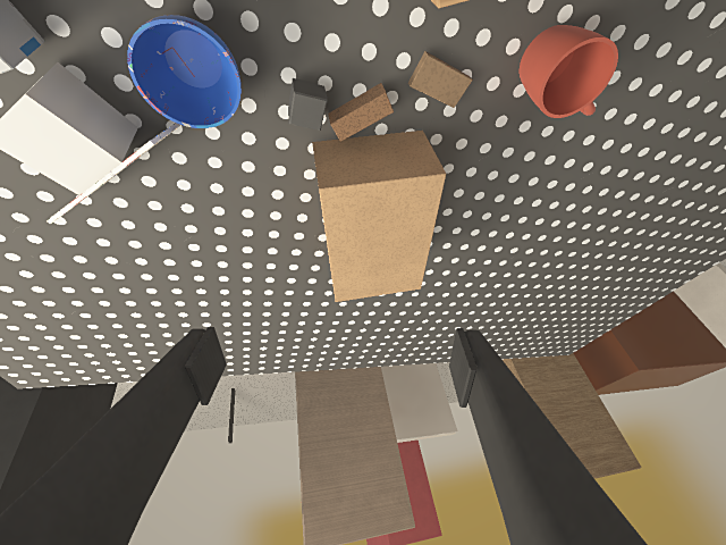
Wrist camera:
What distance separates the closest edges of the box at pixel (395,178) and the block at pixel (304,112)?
3.0 cm

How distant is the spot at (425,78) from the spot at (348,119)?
9.1 cm

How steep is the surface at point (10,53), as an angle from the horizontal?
90 deg

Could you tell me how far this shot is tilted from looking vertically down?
53 deg

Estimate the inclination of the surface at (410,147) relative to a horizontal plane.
90 deg

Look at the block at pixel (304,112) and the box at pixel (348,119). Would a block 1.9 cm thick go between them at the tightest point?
No

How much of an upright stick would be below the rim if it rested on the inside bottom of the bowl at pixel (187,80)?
4.2 cm

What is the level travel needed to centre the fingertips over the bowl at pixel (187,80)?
9.6 cm

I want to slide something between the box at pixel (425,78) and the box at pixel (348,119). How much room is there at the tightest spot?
2.6 cm

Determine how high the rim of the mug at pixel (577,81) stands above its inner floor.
5.6 cm

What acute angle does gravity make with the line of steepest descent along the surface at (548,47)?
5 deg

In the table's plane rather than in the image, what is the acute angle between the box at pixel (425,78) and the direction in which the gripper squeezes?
27 deg

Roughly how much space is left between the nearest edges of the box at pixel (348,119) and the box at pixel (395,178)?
1.1 cm

